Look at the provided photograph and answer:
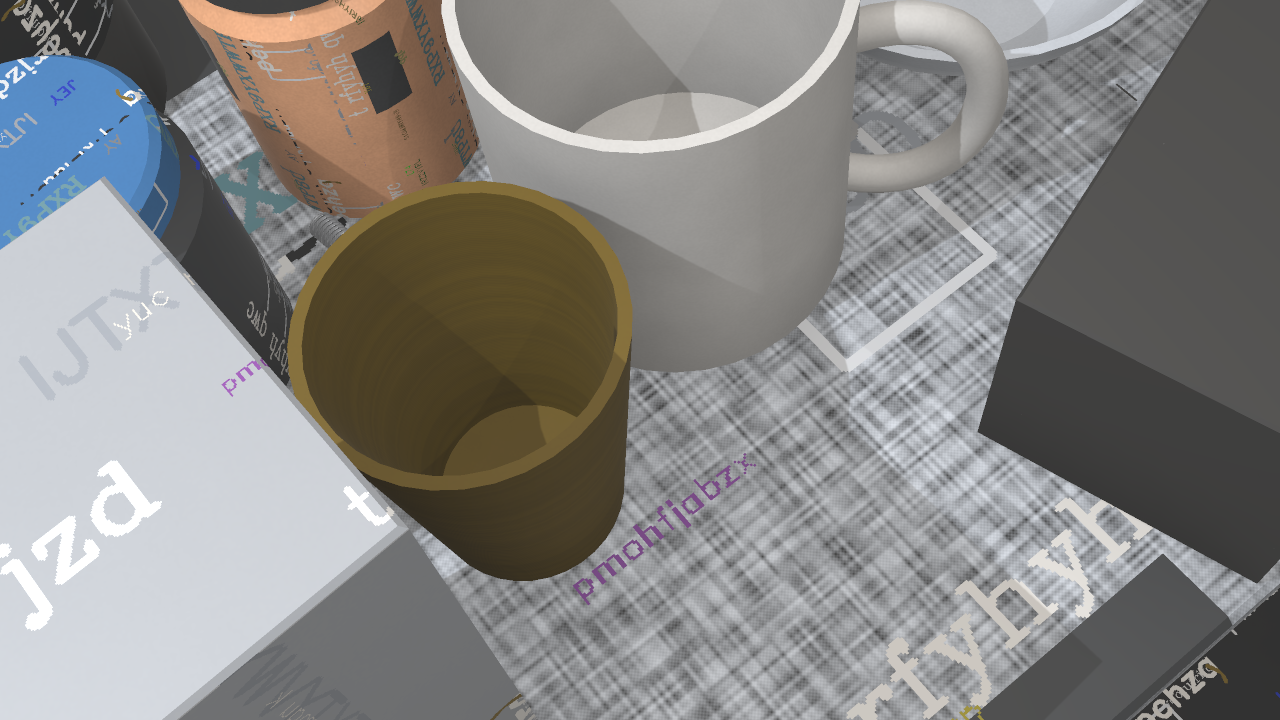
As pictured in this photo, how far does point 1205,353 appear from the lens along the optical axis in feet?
0.968

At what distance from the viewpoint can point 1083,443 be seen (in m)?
0.338

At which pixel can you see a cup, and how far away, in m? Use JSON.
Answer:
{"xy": [476, 370], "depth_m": 0.361}

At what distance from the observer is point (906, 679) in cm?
34.1

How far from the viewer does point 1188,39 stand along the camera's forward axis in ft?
1.084

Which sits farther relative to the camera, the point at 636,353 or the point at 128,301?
the point at 636,353

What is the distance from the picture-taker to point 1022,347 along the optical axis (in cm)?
32.0

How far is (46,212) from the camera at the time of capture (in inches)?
12.01

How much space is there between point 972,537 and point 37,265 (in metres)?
0.238

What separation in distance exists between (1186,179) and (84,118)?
241 mm

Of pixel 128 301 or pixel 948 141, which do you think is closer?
pixel 128 301

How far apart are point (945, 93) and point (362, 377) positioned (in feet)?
0.636

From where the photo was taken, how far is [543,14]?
36.9 cm

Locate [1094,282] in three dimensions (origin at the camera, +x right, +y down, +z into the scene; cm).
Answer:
(9.6, -1.6, 30.5)

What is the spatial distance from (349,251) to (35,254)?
11.7 centimetres

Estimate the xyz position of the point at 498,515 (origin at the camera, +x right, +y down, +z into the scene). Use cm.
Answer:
(-2.9, 3.2, 29.9)

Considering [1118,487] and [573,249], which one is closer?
[573,249]

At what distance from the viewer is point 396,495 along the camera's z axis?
292 mm
